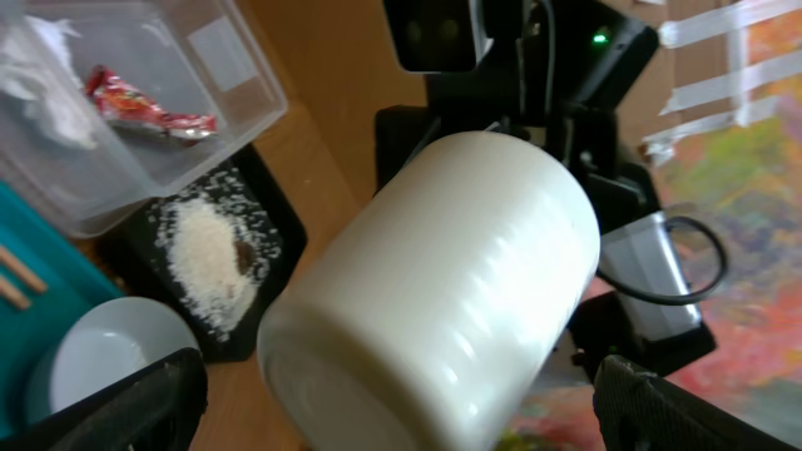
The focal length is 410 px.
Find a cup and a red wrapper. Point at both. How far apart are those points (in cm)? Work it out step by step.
Cup: pixel (431, 276), depth: about 9.9 cm
Red wrapper: pixel (143, 107), depth: about 43.1 cm
Difference in the image plane: about 31.6 cm
Depth difference = 43.1 - 9.9 = 33.2 cm
Total distance = sqrt(difference in the image plane^2 + depth difference^2) = sqrt(31.6^2 + 33.2^2) = 45.8 cm
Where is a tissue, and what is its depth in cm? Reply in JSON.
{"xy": [36, 63], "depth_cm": 30.0}
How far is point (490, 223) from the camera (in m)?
0.112
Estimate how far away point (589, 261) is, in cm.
13.0
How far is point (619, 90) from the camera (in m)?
0.246
